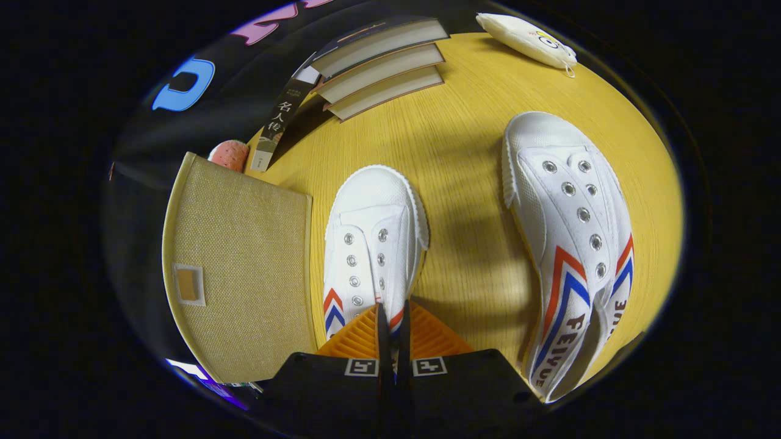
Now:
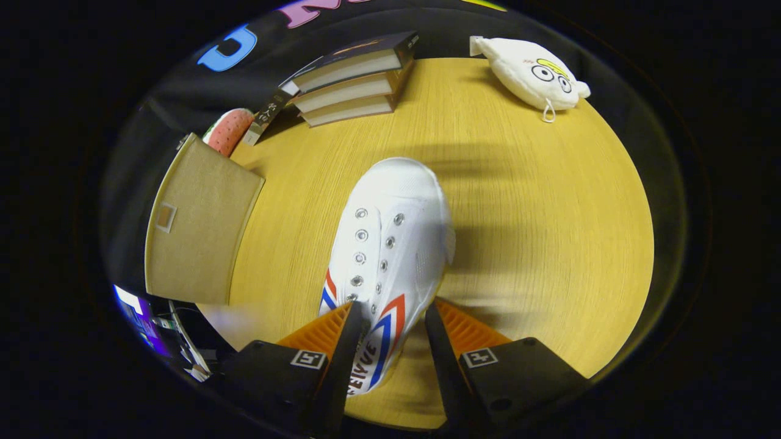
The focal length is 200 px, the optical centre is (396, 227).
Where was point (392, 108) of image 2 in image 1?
[441, 79]
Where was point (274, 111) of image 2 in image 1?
[289, 113]
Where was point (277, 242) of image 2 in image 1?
hidden
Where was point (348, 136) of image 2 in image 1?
[410, 115]
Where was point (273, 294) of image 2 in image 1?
hidden
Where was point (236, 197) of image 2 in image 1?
[284, 226]
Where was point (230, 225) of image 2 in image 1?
[290, 266]
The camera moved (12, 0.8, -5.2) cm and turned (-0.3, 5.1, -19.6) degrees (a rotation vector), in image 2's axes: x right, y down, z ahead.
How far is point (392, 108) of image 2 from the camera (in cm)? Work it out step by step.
Match in image 1: (441, 79)
Lens distortion: too large to triangulate
Estimated depth ~ 24.6 cm
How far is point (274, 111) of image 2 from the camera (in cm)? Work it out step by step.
Match in image 1: (289, 113)
Lens distortion: too large to triangulate
Estimated depth ~ 25.4 cm
